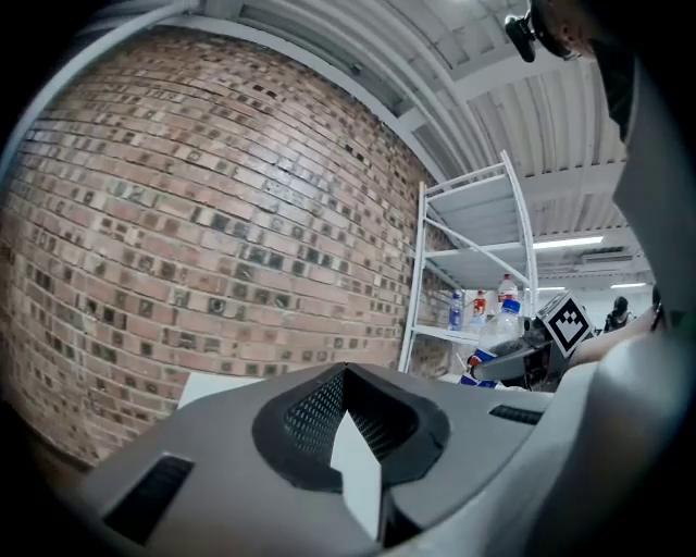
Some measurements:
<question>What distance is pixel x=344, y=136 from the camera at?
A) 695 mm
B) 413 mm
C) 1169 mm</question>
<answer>A)</answer>
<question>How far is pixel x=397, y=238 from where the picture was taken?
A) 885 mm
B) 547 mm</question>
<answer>A)</answer>
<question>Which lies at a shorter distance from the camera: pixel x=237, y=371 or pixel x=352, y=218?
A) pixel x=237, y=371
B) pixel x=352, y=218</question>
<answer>A)</answer>
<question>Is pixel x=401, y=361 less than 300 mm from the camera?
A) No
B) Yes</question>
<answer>A)</answer>
